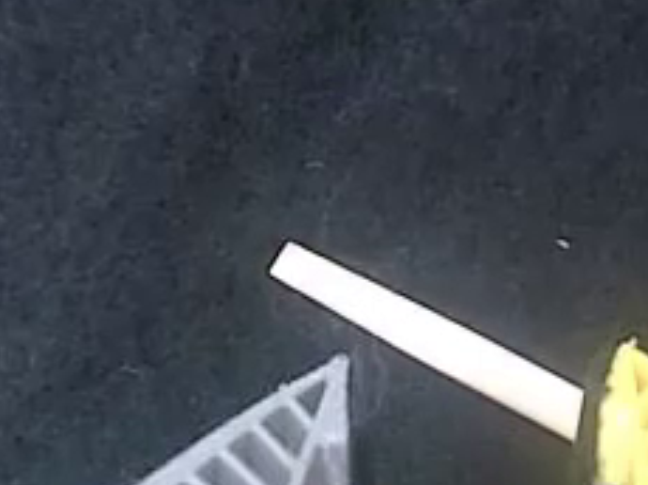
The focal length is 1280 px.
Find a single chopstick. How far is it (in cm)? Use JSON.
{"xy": [390, 314], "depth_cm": 15.0}
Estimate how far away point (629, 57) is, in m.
0.152
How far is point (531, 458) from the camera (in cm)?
15.1
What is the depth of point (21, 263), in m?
0.148
